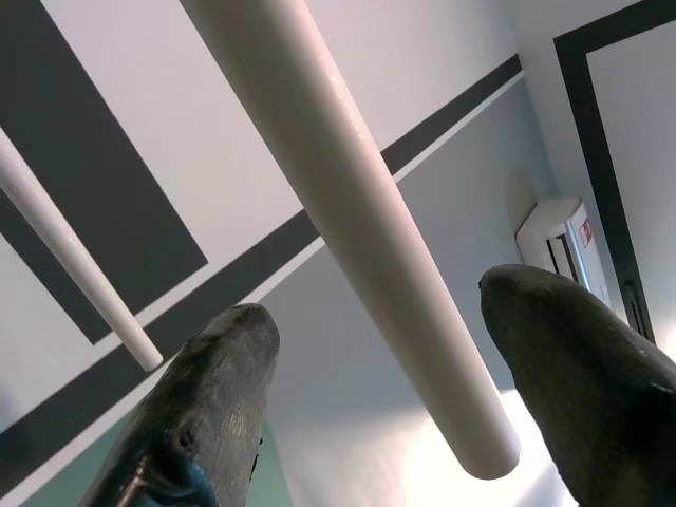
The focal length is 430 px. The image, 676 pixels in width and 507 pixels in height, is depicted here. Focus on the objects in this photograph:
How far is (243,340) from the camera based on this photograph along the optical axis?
0.081m

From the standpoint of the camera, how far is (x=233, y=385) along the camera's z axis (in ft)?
0.238

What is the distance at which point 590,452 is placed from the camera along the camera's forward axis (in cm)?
6.5

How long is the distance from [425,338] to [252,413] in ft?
0.140

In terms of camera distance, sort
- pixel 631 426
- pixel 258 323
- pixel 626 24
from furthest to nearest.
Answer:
1. pixel 626 24
2. pixel 258 323
3. pixel 631 426

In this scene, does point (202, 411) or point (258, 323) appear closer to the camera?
point (202, 411)

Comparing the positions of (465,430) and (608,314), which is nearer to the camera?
(608,314)

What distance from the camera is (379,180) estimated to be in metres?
0.087

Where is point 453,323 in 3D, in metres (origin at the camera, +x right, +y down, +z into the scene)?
(0.027, 0.018, 0.102)

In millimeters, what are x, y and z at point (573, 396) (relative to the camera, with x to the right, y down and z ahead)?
(36, 23, 66)

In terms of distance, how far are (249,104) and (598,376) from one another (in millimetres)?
72

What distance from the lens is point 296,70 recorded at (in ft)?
0.265

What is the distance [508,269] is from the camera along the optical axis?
9.3 cm

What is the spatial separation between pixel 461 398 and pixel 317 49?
0.282 ft

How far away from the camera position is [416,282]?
96 millimetres

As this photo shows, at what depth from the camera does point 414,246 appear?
95 mm

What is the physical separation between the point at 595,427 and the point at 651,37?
3.888 ft

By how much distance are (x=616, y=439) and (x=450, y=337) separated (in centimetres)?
4.4

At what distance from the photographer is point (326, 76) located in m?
0.080

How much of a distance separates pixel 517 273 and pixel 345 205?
0.128 feet

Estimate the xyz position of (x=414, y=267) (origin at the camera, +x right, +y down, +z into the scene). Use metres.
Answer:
(0.017, 0.004, 0.095)

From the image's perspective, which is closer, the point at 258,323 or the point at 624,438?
the point at 624,438

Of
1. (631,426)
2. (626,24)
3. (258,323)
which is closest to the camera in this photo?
(631,426)
